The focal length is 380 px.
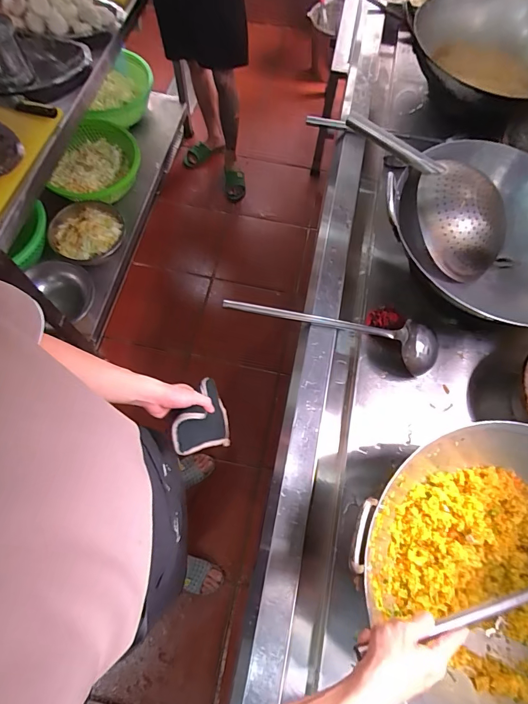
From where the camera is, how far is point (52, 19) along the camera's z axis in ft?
3.571

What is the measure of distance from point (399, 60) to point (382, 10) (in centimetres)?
16.5

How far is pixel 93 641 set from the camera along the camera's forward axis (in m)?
0.343

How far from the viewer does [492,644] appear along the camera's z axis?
25.91 inches

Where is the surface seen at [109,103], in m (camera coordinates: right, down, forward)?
(-0.707, -1.139, 1.742)

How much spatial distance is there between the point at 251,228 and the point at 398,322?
132.7 cm

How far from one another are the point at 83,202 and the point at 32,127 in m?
0.574

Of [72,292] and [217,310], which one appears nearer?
[72,292]

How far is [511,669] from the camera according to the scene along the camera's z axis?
24.78 inches

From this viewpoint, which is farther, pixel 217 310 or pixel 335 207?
pixel 217 310

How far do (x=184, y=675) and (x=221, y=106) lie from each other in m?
2.188

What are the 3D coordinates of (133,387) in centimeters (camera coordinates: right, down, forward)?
(-22.5, 6.2, 65.8)

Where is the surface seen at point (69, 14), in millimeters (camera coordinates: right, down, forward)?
(-563, -977, 1100)

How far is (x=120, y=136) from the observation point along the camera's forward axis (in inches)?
63.90

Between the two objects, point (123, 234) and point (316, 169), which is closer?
point (123, 234)

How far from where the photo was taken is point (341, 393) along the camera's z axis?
889mm

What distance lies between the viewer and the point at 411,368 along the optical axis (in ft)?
2.728

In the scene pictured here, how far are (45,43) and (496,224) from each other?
1358 millimetres

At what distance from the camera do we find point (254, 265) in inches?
82.82

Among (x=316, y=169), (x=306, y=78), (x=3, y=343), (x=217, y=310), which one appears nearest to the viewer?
(x=3, y=343)

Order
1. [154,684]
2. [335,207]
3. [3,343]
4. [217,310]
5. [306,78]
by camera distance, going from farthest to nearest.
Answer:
[306,78] > [217,310] > [154,684] > [335,207] > [3,343]

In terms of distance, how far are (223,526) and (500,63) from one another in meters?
1.893

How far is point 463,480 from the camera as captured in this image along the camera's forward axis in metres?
0.709
